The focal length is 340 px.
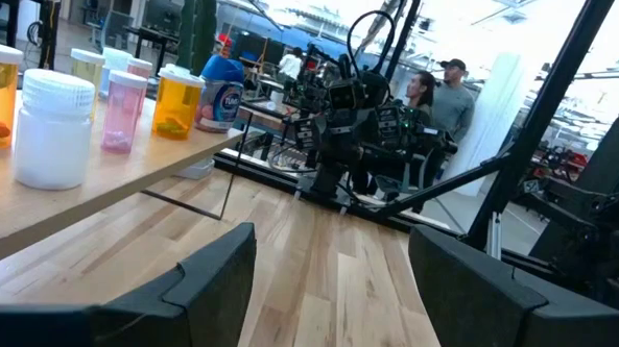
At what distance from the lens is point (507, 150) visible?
27.55 inches

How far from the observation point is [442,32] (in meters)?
4.530

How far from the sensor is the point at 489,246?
0.706 metres

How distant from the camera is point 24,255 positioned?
33.4cm

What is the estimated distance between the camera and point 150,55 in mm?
5419

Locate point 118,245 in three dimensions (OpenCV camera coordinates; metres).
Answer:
(-0.228, 0.086, 0.398)

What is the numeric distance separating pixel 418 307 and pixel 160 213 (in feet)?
1.320

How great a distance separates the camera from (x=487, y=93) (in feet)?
14.055

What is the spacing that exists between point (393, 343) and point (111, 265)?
331 millimetres

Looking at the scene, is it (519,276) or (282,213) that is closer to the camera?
(519,276)

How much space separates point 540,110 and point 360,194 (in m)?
0.398

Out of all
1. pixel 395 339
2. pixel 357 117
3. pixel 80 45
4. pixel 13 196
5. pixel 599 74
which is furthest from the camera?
pixel 80 45

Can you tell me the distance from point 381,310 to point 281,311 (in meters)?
0.146

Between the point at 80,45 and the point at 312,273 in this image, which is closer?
the point at 312,273

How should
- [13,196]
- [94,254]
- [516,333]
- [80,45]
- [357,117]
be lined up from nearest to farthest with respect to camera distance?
[516,333], [13,196], [94,254], [357,117], [80,45]

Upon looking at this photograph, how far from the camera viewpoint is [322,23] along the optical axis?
4.351 m

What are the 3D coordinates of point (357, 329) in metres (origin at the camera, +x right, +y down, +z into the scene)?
(0.057, 0.185, 0.393)

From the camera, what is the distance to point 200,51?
62.1 cm

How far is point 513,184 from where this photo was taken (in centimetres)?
70.9

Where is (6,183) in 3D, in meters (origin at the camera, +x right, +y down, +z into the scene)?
(-0.169, 0.006, 0.186)

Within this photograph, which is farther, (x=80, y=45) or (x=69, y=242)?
(x=80, y=45)

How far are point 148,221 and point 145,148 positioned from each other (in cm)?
20.2

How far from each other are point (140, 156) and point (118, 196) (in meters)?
0.069
